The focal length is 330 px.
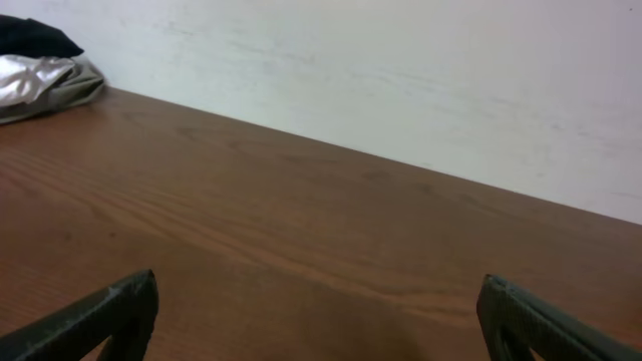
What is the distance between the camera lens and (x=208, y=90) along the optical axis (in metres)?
0.623

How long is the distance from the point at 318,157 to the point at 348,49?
0.185 m

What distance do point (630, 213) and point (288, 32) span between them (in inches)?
25.73

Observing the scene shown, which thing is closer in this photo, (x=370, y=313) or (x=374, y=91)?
(x=370, y=313)

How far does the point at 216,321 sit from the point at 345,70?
43.2cm

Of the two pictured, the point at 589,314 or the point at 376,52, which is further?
the point at 376,52

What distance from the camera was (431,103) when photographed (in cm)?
54.1

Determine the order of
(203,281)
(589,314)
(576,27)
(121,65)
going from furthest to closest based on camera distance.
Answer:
(121,65), (576,27), (589,314), (203,281)

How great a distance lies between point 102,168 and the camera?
419mm

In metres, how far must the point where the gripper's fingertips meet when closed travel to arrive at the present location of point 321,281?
0.238

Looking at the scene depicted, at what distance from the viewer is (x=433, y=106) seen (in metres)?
0.542

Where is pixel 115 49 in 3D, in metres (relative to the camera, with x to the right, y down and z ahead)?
(-0.394, -0.253, 0.629)

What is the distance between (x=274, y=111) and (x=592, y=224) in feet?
1.878

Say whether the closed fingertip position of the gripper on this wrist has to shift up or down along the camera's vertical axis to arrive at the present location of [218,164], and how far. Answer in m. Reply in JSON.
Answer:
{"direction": "up", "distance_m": 0.056}

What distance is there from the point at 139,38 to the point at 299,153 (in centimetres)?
38.0

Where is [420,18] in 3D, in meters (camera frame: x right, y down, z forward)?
(0.156, -0.244, 0.490)

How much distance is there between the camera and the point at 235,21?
555mm

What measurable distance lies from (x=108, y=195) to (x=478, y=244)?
46.2 centimetres

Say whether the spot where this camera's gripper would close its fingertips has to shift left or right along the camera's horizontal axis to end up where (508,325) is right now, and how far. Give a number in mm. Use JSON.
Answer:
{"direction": "right", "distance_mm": 48}

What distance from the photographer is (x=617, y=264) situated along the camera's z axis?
17.34 inches

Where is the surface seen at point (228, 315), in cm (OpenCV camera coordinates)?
(-7.6, 11.5, 27.3)

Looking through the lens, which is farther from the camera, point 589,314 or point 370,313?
point 589,314

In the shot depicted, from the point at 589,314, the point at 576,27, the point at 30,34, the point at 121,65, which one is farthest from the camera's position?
the point at 121,65

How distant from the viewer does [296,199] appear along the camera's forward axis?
0.439 m

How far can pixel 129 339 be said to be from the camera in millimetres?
82

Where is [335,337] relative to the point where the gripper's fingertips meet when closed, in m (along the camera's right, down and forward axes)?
(0.015, 0.098, 0.178)

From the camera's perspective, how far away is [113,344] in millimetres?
79
